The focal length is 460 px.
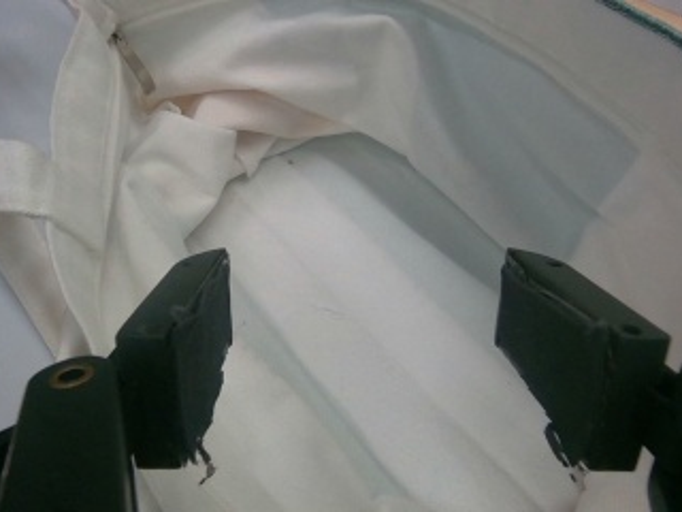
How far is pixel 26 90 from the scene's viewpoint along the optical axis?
12.33 inches

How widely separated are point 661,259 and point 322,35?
16.3cm

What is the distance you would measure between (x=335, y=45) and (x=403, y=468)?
0.608 ft

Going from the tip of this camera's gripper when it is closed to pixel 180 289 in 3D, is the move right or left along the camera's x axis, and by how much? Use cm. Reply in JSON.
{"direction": "left", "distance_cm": 3.4}

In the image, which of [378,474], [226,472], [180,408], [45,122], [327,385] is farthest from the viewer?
[45,122]

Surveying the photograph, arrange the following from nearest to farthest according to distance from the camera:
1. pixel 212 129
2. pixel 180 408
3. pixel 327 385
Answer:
pixel 180 408, pixel 327 385, pixel 212 129

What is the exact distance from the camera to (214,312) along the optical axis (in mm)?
88

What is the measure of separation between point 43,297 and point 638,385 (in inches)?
9.06

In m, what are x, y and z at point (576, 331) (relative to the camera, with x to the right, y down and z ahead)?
(0.038, 0.012, 0.075)

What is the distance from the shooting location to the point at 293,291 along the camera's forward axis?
0.222 metres

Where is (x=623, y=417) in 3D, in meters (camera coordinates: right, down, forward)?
(0.043, 0.024, 0.071)

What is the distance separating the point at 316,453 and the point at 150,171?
5.89 inches

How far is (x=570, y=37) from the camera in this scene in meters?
0.155

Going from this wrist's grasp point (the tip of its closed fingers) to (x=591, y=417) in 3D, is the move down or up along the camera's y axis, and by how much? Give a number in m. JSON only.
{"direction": "down", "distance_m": 0.018}

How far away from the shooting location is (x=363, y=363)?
0.202 m

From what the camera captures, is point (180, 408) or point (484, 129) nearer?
point (180, 408)

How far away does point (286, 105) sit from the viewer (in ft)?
0.778

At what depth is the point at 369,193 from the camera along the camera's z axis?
0.843 feet

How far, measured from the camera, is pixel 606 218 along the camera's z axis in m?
0.175

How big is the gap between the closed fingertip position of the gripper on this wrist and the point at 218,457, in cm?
8.4

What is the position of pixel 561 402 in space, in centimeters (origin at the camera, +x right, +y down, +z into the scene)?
(3.8, 2.5, 8.0)

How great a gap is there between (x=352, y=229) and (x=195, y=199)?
0.081 metres

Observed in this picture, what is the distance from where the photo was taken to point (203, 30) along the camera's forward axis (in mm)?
228

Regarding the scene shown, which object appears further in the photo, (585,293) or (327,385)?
(327,385)

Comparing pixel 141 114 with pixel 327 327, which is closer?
pixel 327 327

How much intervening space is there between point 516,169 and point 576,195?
2.7 centimetres

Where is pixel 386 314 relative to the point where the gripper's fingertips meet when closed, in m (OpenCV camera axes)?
(0.016, 0.021, 0.103)
